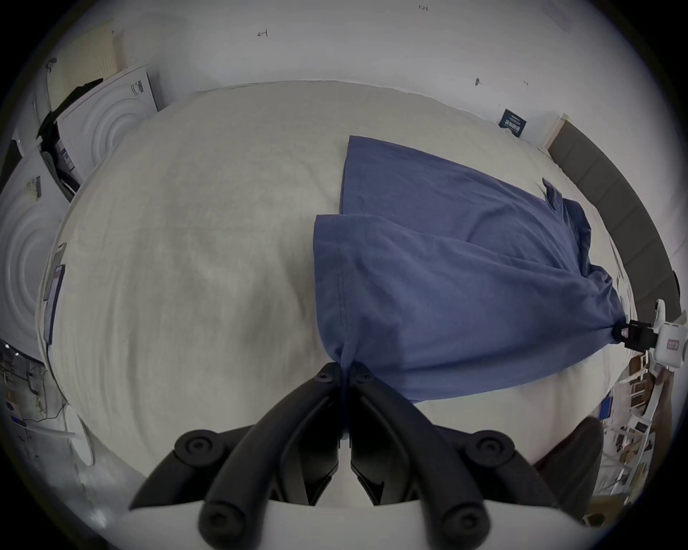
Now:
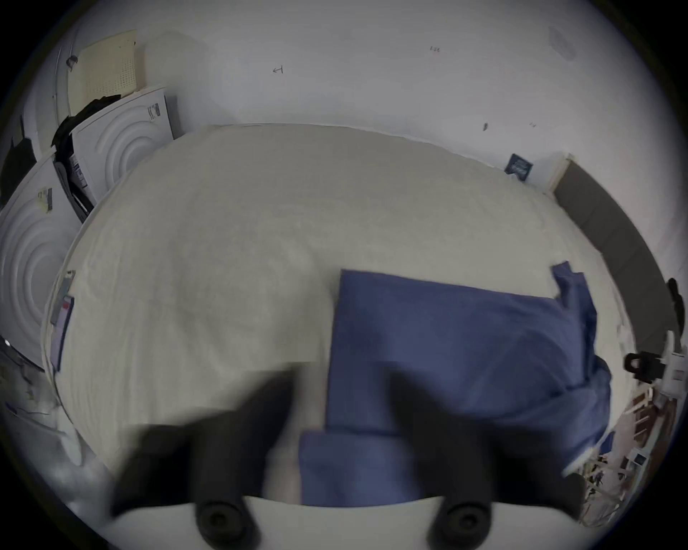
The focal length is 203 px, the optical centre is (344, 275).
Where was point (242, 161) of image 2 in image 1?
[235, 110]
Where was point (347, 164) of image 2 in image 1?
[339, 105]
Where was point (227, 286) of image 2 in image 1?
[220, 199]
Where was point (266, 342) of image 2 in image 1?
[258, 240]
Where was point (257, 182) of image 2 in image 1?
[251, 122]
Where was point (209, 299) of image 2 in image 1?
[200, 213]
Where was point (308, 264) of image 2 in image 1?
[302, 173]
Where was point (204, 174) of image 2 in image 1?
[197, 125]
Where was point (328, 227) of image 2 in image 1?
[321, 147]
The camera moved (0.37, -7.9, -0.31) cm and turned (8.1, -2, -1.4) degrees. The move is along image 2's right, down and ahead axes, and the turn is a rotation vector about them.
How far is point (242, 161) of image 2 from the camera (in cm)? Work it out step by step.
Same point in image 1: (235, 110)
Lens distortion: too large to triangulate
Estimated depth ~ 41.4 cm
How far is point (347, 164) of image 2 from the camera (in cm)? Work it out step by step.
Same point in image 1: (339, 105)
Lens distortion: too large to triangulate
Estimated depth ~ 38.7 cm
